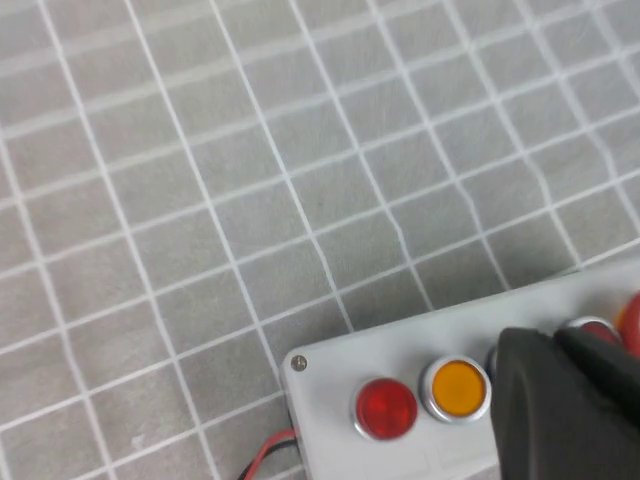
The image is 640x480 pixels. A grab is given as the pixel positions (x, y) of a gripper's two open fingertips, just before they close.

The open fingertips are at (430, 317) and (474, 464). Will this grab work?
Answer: Yes

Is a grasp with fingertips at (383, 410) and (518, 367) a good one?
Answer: No

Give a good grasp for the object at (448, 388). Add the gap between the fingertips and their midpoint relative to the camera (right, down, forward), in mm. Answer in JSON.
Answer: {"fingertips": [[446, 331], [456, 449]], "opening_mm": 50, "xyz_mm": [60, 61, 264]}

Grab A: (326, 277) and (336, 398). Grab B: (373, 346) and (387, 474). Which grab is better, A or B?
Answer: B

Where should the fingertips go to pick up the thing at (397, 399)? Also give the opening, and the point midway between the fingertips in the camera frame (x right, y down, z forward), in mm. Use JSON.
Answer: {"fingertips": [[377, 466], [385, 354]], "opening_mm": 46, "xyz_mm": [29, 69, 258]}

